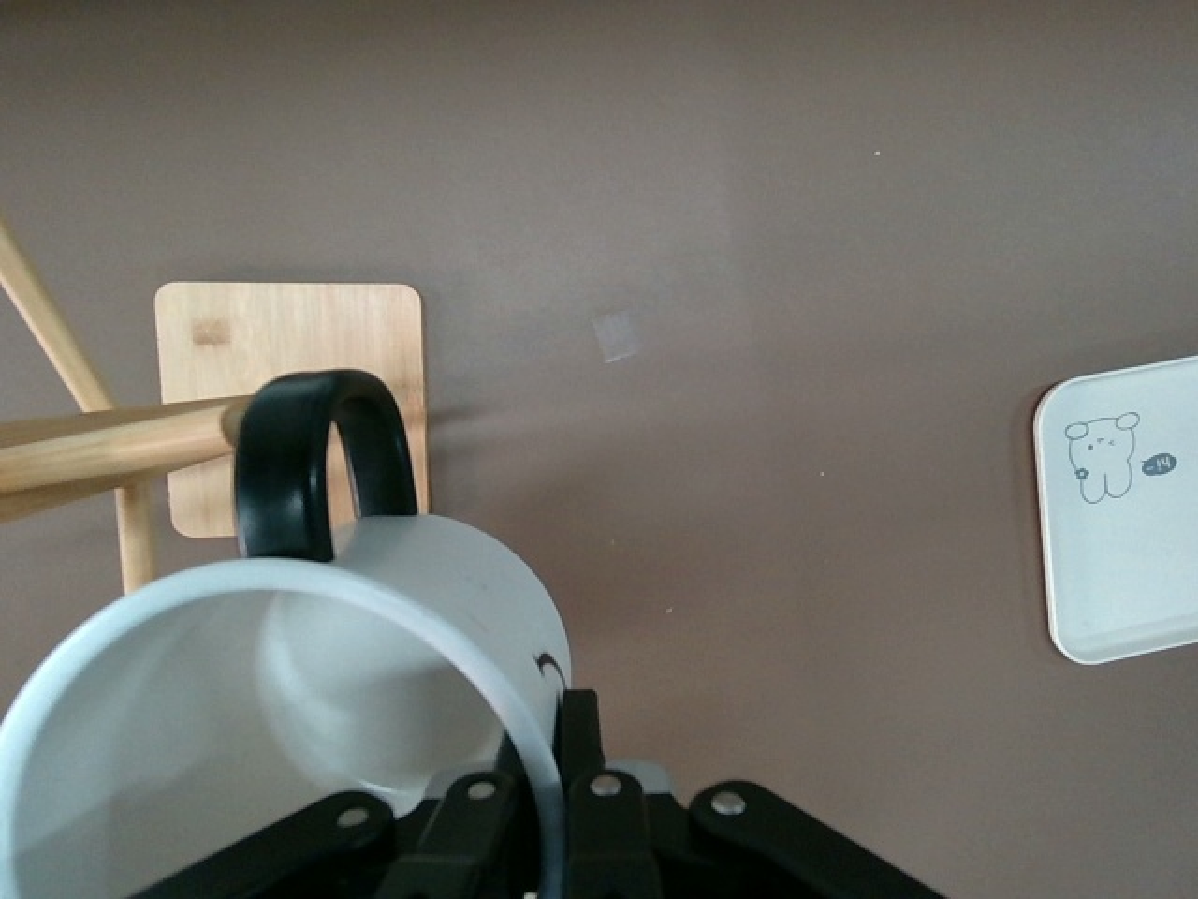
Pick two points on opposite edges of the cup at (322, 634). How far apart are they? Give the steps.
Actual size ~ 9.7 cm
Opposite edges: (73, 634), (564, 634)
Apparent size = 564 - 73 = 491 px
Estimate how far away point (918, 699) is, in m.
0.540
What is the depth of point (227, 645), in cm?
17.8
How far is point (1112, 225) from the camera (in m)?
0.511
